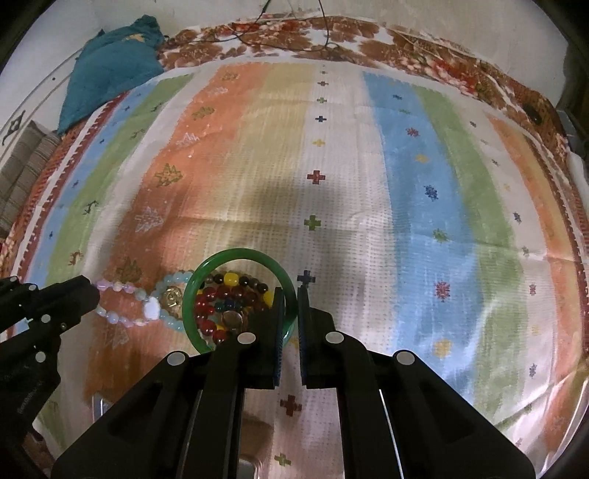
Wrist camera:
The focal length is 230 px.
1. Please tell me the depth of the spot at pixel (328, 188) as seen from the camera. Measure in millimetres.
237 mm.
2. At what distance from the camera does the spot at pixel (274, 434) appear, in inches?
5.4 in.
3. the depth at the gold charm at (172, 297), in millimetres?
190 mm.
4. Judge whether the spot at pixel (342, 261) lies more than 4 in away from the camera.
Yes.
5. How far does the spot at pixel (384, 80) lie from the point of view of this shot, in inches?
14.1 in.
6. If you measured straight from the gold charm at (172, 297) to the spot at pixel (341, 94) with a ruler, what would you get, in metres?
0.382 m.
